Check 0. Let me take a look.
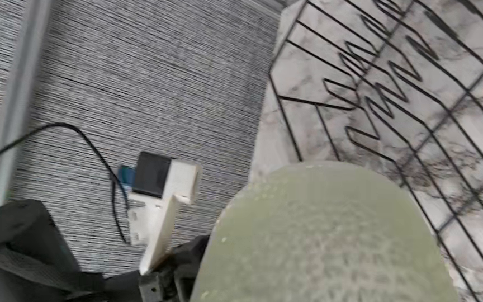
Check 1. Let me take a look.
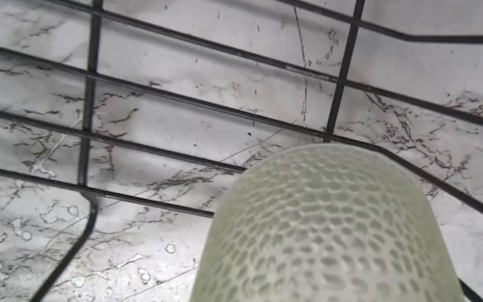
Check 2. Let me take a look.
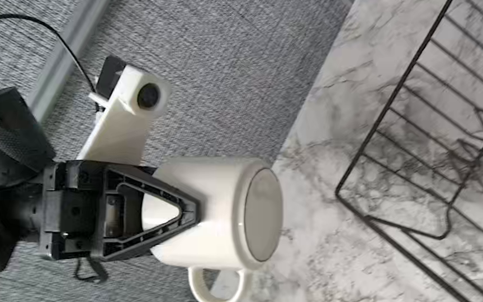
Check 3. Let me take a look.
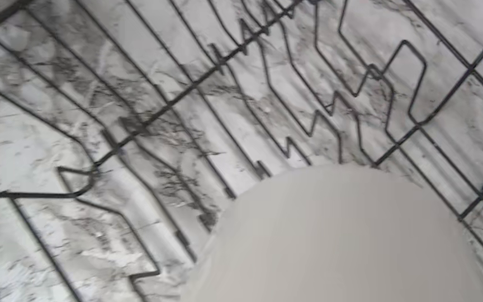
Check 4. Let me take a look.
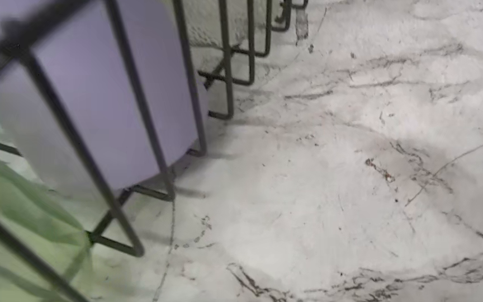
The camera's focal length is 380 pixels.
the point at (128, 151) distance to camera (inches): 6.7
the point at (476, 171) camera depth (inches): 6.6
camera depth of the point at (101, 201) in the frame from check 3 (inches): 13.8
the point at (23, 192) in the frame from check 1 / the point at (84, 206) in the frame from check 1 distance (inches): 1.2
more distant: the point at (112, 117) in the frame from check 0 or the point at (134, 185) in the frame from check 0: point at (112, 117) in the frame from check 0
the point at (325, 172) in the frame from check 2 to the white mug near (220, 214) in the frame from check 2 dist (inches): 14.5
